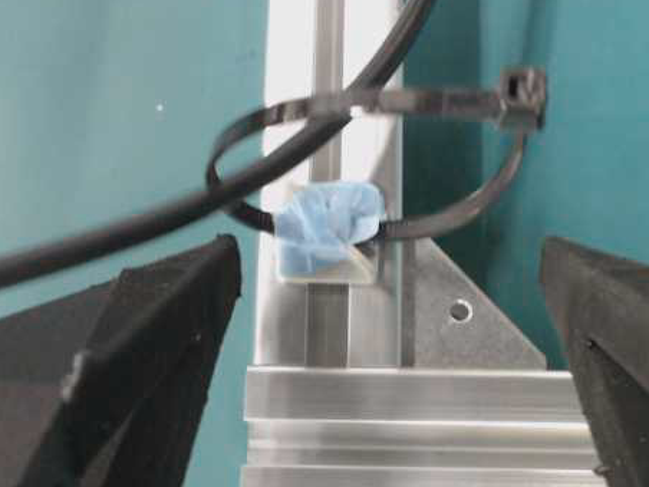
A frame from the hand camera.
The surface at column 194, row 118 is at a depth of 23.9cm.
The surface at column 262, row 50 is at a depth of 24.4cm.
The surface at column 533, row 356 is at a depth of 19.2cm.
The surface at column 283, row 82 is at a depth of 21.0cm.
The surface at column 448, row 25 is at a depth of 24.5cm.
